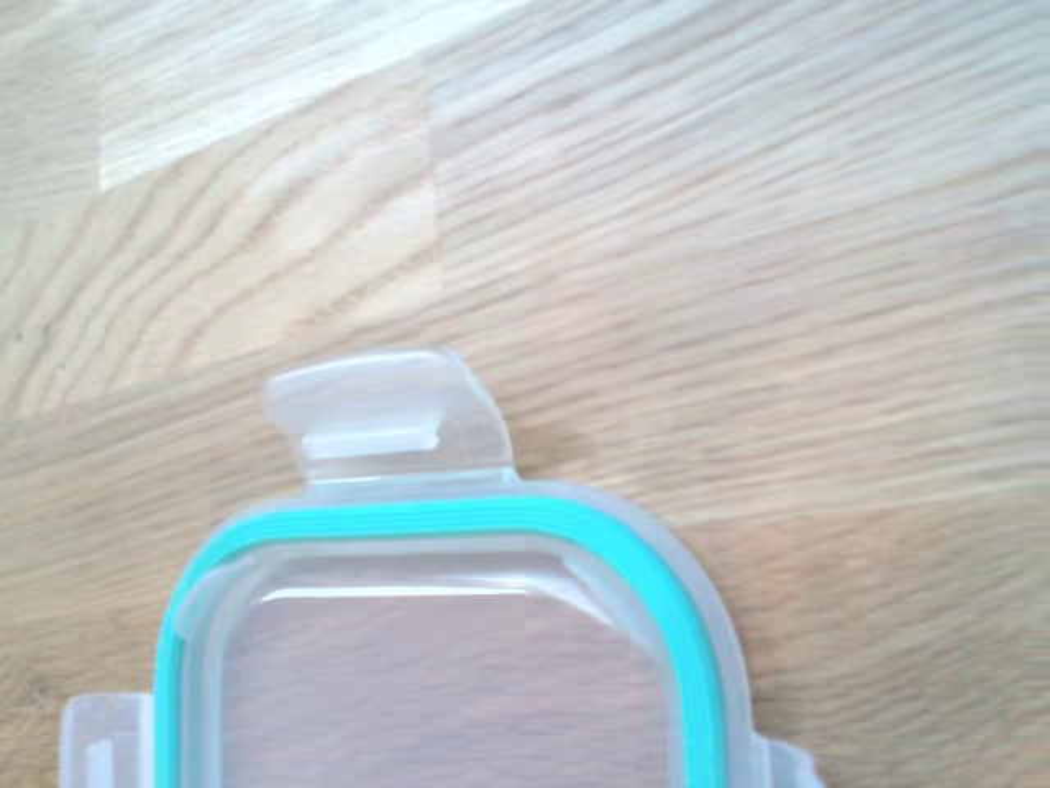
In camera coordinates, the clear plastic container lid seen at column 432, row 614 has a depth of 183 millimeters.
